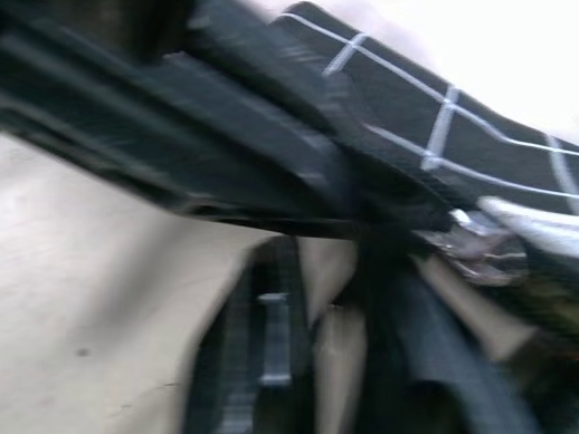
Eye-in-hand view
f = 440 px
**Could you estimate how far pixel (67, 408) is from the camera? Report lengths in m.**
0.105 m

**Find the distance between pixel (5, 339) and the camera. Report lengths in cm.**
10.6 cm

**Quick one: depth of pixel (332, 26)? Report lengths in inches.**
4.9 in

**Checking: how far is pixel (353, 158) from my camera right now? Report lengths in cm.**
6.4 cm

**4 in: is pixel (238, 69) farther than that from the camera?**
no

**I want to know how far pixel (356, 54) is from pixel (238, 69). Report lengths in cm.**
7.0 cm

